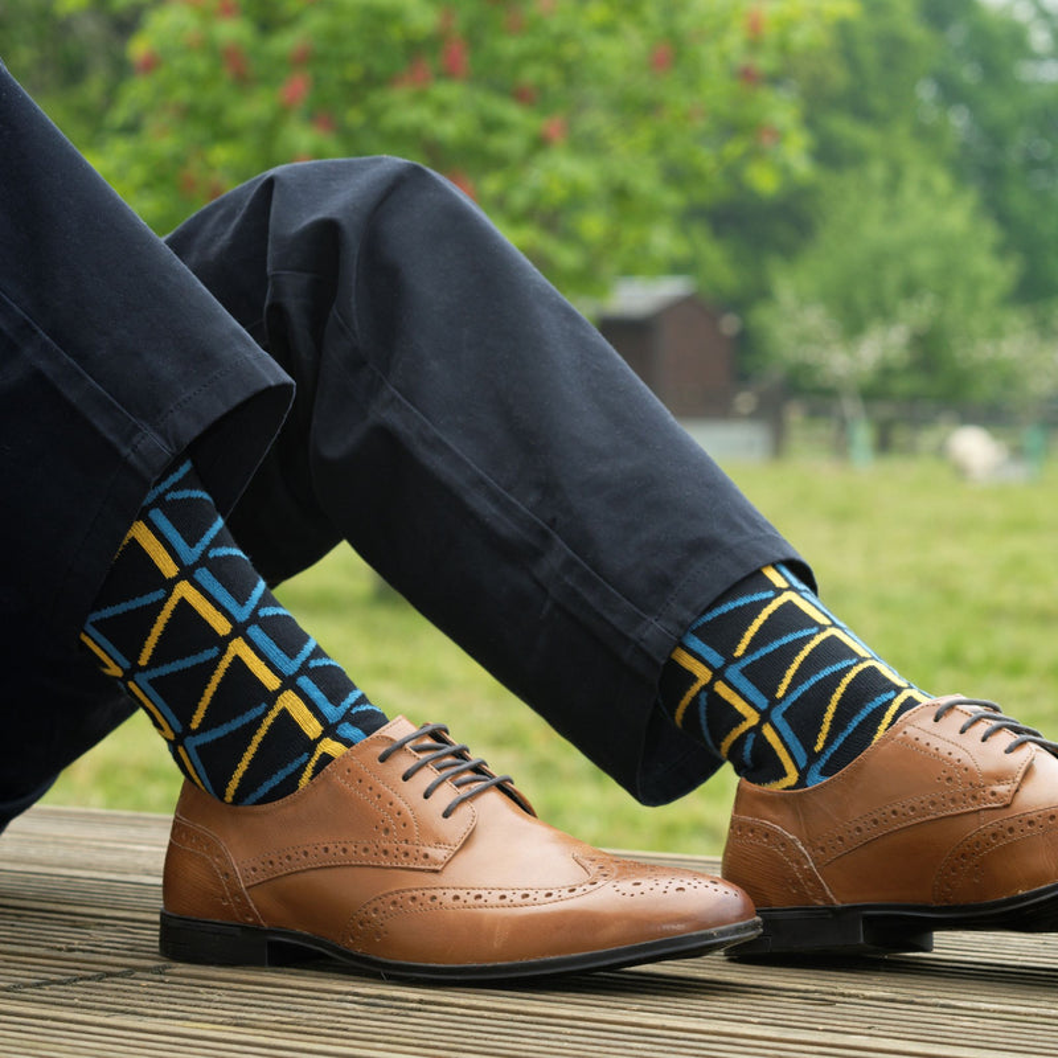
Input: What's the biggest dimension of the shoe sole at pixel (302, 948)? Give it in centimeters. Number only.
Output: 29.7
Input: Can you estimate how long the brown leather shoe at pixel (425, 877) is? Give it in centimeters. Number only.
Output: 28.8
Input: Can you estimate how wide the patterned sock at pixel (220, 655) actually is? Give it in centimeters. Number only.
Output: 8.5
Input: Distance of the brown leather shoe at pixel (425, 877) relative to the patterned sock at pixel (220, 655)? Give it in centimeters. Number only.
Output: 15.1
